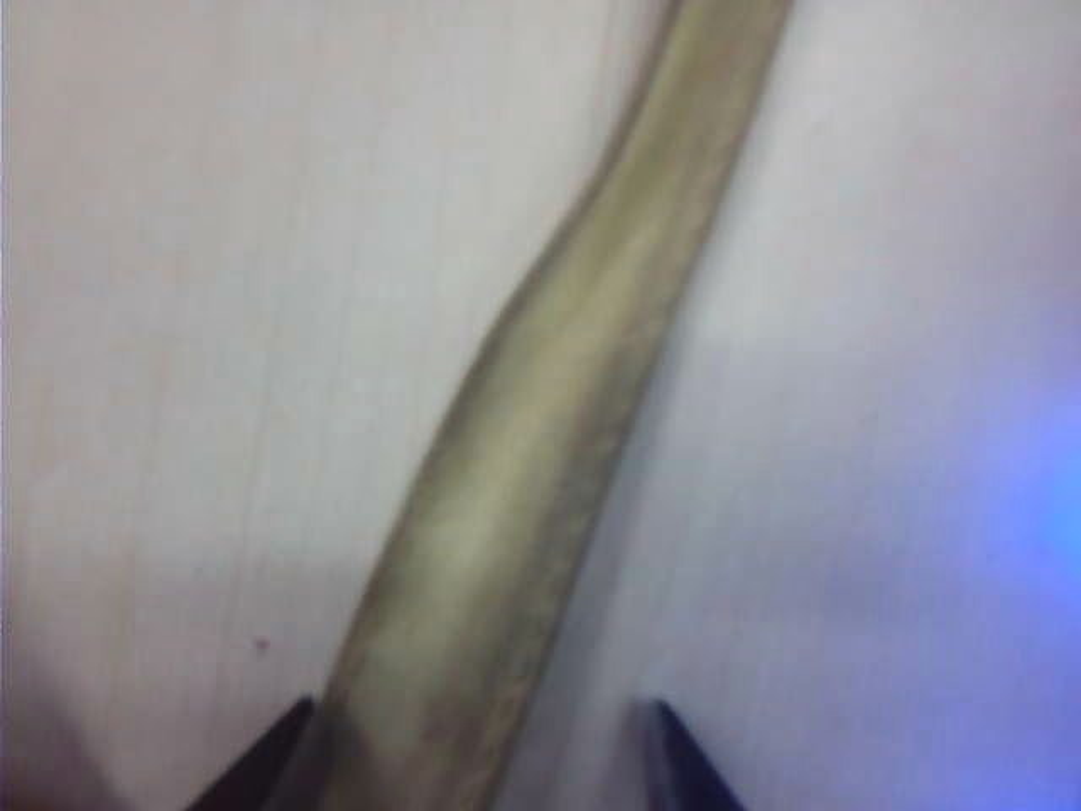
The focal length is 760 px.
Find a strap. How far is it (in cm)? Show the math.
Position in the image: (558, 389)
Opposite edges: (468, 376), (624, 440)
Span in pixels = √((624 - 468)² + (440 - 376)²) = 169 px
Real span ≈ 2.3 cm
Depth = focal length × real span / span in pixels = 760 × 2.3 / 169 = 10.3 cm
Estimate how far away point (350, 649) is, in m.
0.101
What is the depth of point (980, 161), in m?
0.106
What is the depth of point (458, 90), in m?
0.107
